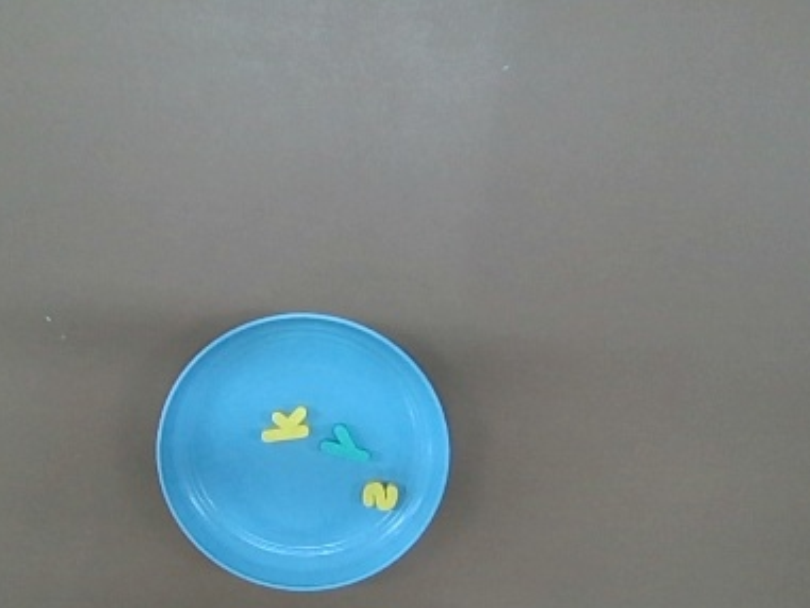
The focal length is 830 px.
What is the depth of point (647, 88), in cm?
53.3
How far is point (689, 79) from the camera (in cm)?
53.2
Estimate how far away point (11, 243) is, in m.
0.55
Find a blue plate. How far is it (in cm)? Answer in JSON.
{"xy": [268, 498], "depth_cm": 58.3}
